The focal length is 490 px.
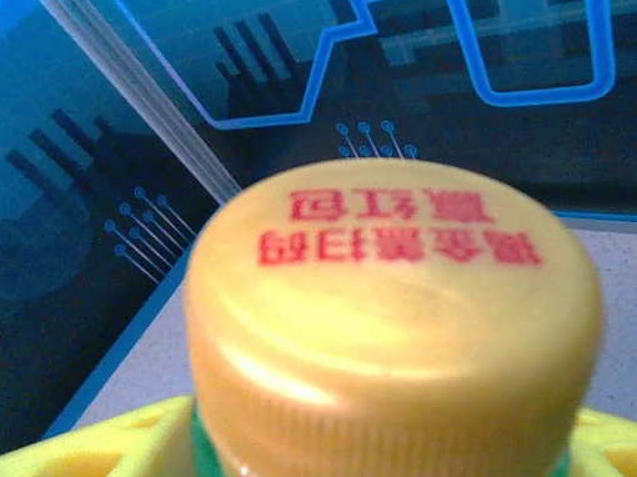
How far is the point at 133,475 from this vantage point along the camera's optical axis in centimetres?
6.4

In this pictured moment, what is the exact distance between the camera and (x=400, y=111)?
1.894 feet

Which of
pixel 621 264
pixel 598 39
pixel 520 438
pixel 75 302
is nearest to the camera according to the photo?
pixel 520 438

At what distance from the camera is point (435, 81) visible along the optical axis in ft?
1.696

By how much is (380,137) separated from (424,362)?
1.996 feet

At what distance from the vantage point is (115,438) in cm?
7.5

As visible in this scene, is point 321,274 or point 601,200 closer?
point 321,274

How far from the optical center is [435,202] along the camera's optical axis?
65 millimetres

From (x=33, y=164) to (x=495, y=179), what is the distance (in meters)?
0.629

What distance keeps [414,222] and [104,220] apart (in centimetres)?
81.0

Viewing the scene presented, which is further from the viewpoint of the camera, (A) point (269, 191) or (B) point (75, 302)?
(B) point (75, 302)

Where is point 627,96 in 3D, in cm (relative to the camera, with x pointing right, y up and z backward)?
(27.7, 12.8, -41.8)

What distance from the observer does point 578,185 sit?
1.707ft

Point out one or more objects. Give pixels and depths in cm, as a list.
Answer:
- yellow cap (390, 312): 4.9 cm

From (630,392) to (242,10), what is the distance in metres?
0.569

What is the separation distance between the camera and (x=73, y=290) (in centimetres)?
76.7

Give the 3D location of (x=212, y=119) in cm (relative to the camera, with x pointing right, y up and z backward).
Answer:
(-16.9, 19.2, -80.2)

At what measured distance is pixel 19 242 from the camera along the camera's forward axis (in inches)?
27.85
